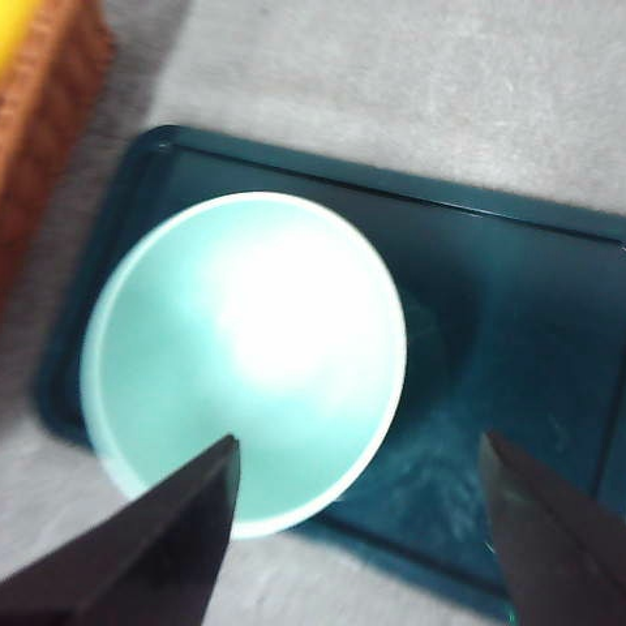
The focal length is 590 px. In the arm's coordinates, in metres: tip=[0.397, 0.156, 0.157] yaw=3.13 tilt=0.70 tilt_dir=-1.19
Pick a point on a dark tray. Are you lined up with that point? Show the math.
Dark tray: pixel (543, 303)
Spot straight below the gripper: (449, 462)
Error right in the picture ≈ 0.040 m
Error up in the picture ≈ 0.063 m
Picture right, in the arm's axes = (cos(yaw), sin(yaw)) = (cos(3.13), sin(3.13)) = (-1.000, 0.012)
Picture up, in the arm's axes = (-sin(yaw), cos(yaw)) = (-0.012, -1.000)
Move = error right * picture right + error up * picture up = 0.040 * (-1.000, 0.012) + 0.063 * (-0.012, -1.000) = (-0.041, -0.063) m
New position = tip + move = (0.397, 0.156) + (-0.041, -0.063) = (0.356, 0.093) m
Length of the move = sqrt((-0.041)^2 + (-0.063)^2) = 0.075 m
Lined up (within 0.02 m)? 0.075 >= 0.02, so no
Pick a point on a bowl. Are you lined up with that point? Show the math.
Bowl: pixel (249, 320)
Spot straight below the gripper: (449, 462)
Error right in the picture ≈ -0.088 m
Error up in the picture ≈ 0.061 m
Picture right, in the arm's axes = (cos(yaw), sin(yaw)) = (cos(3.13), sin(3.13)) = (-1.000, 0.012)
Picture up, in the arm's axes = (-sin(yaw), cos(yaw)) = (-0.012, -1.000)
Move = error right * picture right + error up * picture up = -0.088 * (-1.000, 0.012) + 0.061 * (-0.012, -1.000) = (0.087, -0.062) m
New position = tip + move = (0.397, 0.156) + (0.087, -0.062) = (0.484, 0.094) m
Length of the move = sqrt(0.087^2 + (-0.062)^2) = 0.107 m
Lined up (within 0.02 m)? 0.107 >= 0.02, so no
